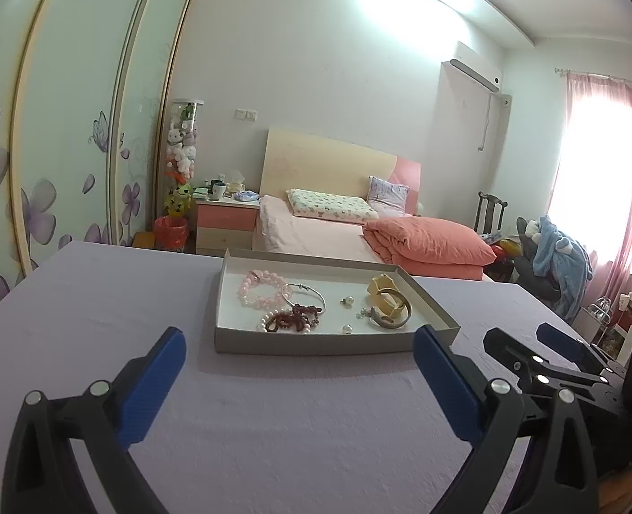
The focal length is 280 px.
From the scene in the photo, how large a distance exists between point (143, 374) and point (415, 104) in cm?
284.1

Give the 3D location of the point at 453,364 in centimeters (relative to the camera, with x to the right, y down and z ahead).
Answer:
(4.8, 3.7, 8.2)

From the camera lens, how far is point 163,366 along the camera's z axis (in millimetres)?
83

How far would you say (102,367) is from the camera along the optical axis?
0.197 m

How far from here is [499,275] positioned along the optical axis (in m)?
2.259

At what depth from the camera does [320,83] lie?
1988mm

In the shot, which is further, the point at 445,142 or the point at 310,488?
the point at 445,142

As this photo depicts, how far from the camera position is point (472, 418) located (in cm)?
6.3

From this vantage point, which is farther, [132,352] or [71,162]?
[71,162]

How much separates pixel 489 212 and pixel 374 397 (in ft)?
9.292

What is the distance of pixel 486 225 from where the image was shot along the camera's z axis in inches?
96.74

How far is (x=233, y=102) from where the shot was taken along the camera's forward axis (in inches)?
74.11

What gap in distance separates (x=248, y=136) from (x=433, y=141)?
5.928 ft

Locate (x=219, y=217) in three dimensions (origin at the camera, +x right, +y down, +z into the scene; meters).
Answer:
(-0.690, -0.285, 1.891)

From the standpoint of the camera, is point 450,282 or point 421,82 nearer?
point 450,282

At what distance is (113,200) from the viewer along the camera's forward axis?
3.837 ft

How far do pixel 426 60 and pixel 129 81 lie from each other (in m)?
2.571
